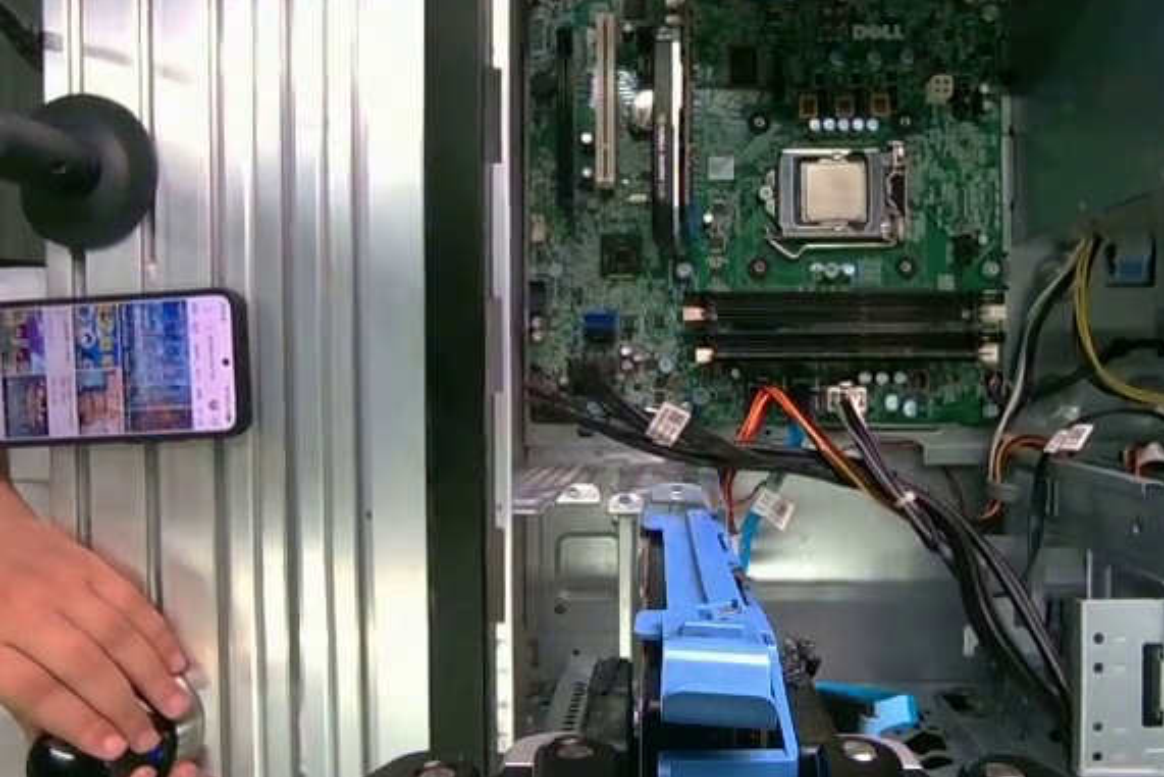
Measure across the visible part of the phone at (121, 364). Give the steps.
Actual size ≈ 7.8 cm
Endpoints: (119, 295), (125, 439)
Apparent size = √((125 − 119)² + (439 − 295)²) = 144 px
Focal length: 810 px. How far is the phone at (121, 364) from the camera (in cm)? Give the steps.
Distance from the camera = focal length × actual size ÷ apparent size = 810 × 7.8 ÷ 144 = 43.9 cm
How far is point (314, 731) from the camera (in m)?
0.441
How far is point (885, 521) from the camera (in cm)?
43.1
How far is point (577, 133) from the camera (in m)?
0.412
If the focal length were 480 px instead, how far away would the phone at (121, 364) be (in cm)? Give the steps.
Distance from the camera = focal length × actual size ÷ apparent size = 480 × 7.8 ÷ 144 = 26.0 cm
